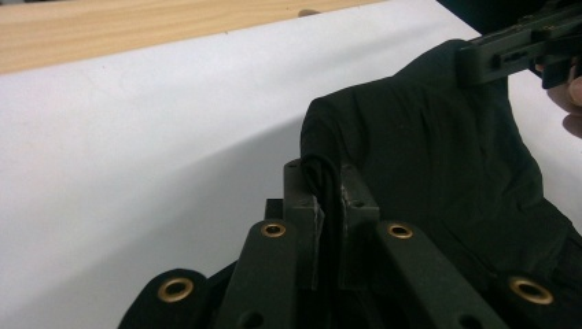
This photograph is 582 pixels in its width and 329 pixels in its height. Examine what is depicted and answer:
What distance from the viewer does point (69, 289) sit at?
4.73 inches

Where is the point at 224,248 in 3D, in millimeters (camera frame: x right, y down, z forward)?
(-33, 42, 149)

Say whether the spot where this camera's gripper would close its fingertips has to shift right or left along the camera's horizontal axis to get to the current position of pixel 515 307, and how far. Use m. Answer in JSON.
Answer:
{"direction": "right", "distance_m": 0.029}

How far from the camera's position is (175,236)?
0.145m

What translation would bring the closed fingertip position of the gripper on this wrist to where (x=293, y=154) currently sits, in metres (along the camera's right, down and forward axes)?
(-0.008, -0.014, 0.085)

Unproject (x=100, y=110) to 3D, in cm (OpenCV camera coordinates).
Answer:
(-11.0, -3.2, 17.1)

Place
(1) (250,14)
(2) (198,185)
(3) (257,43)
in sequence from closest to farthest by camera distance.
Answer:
1. (2) (198,185)
2. (3) (257,43)
3. (1) (250,14)

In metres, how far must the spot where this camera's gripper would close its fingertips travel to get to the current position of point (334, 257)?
0.034

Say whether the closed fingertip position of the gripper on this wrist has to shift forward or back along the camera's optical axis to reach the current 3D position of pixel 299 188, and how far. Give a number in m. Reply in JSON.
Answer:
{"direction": "back", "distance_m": 0.023}

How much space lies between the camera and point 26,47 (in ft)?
0.675

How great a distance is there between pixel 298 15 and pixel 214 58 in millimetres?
174

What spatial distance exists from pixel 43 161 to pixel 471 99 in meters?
0.249

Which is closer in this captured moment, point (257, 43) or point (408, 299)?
point (408, 299)

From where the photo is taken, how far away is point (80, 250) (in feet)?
0.424

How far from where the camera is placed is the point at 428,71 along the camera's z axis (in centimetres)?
19.5

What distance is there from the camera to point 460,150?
0.196 meters

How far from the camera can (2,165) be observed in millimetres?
138

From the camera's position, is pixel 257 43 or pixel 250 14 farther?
pixel 250 14

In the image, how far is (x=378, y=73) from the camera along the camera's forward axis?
28.9cm

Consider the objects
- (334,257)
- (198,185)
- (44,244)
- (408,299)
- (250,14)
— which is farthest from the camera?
(250,14)

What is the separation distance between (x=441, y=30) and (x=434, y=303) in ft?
1.451

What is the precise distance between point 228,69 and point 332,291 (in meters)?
0.188

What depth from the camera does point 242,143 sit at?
19.0 centimetres

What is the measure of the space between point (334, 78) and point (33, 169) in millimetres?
216

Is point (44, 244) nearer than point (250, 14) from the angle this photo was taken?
Yes

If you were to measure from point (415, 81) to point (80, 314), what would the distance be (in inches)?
8.47

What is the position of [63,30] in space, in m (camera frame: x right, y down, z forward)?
(-0.173, -0.102, 0.224)
